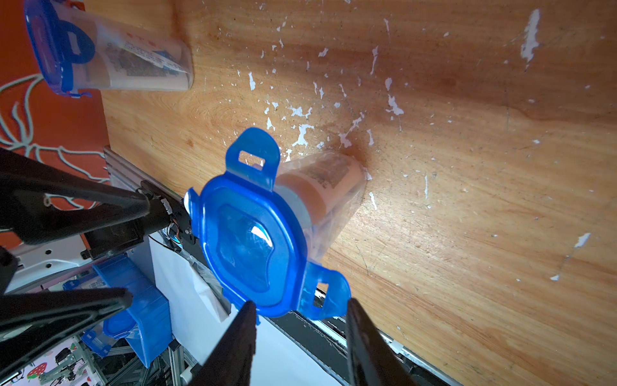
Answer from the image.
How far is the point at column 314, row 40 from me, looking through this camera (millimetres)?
220 mm.

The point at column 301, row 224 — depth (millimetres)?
116 mm.

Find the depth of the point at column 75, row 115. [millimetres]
532 mm.

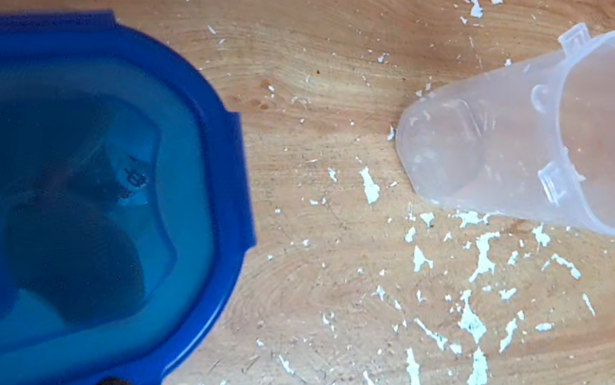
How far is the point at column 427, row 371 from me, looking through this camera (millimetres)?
331 mm.

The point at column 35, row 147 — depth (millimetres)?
127 mm.

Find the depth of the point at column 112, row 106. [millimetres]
131 mm.

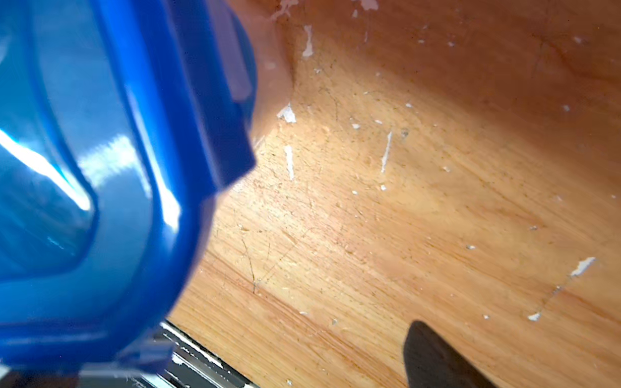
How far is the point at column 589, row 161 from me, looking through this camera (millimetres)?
182 mm.

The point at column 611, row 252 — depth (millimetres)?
196 mm.

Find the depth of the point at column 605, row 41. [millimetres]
163 mm.

